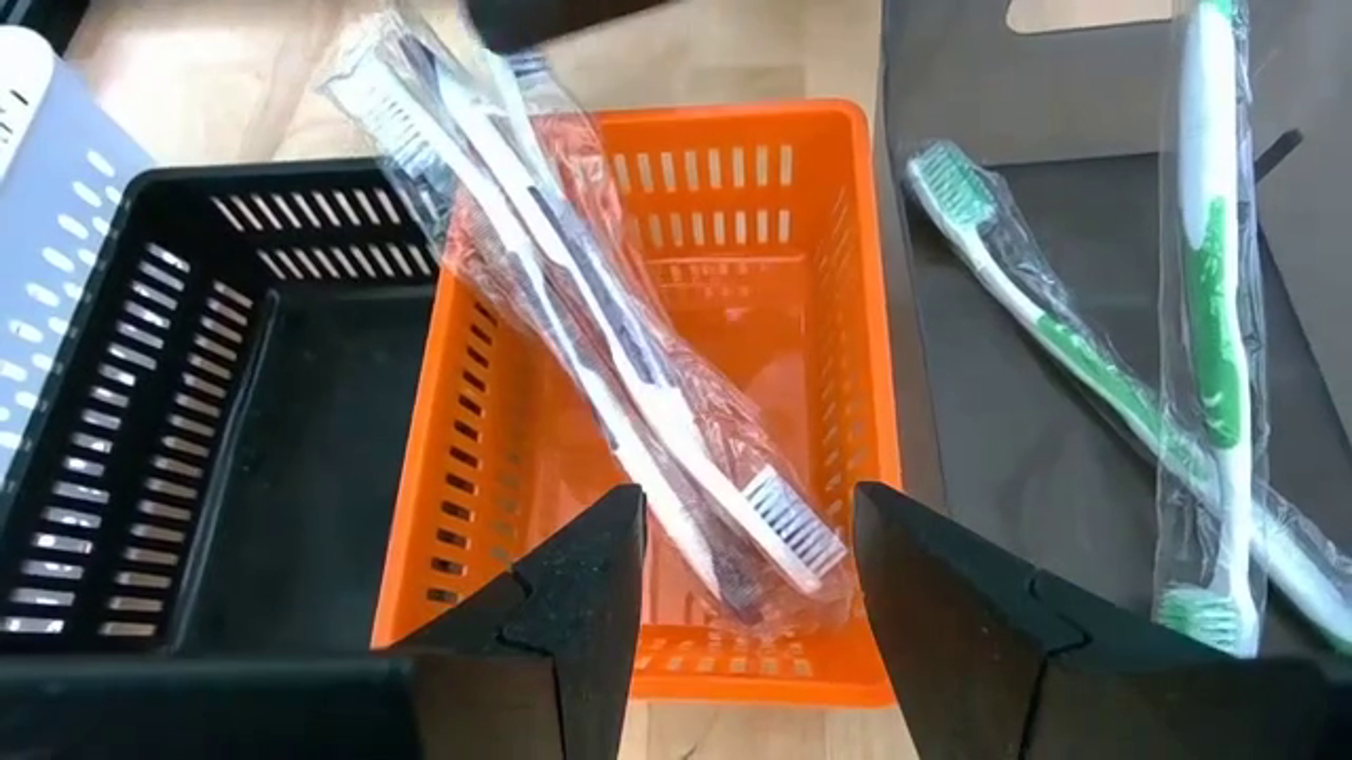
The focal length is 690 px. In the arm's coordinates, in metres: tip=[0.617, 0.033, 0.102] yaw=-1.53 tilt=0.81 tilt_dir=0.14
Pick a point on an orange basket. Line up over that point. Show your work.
Orange basket: at (833, 317)
Going straight down, the gripper lands at: (751, 584)
Offset right in the picture ≈ 0.026 m
Offset up in the picture ≈ 0.072 m
Picture right, in the arm's axes = (cos(yaw), sin(yaw)) = (cos(-1.53), sin(-1.53)) = (0.041, -0.999)
Picture up, in the arm's axes = (-sin(yaw), cos(yaw)) = (0.999, 0.041)
Move = offset right × picture right + offset up × picture up = 0.026 × (0.041, -0.999) + 0.072 × (0.999, 0.041) = (0.073, -0.023) m
New position = tip + move = (0.617, 0.033) + (0.073, -0.023) = (0.690, 0.010) m
Distance to move = √(0.073² + (-0.023)²) = 0.077 m
Lined up before the move (within 0.02 m)? 0.077 ≥ 0.02, so no
